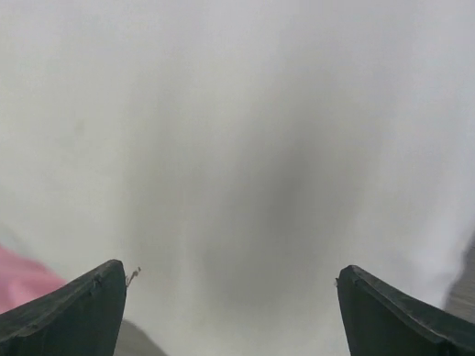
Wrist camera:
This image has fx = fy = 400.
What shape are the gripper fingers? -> They are long and tapered, narrowing to blunt tips.
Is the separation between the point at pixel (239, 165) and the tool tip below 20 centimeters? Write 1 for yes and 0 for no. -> 1
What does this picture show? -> It shows a close, out-of-focus view of a pale surface between two dark gripper fingers, with something pink at the lower left.
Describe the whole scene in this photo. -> A blurry, pale grey-white surface fills most of the view, with soft shadows across it. Two dark gripper fingers reach in from the bottom corners, and a patch of pink shows at the lower left. A darker brownish-grey area is visible at the lower right edge.
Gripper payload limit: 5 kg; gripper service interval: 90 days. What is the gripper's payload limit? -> 5 kg
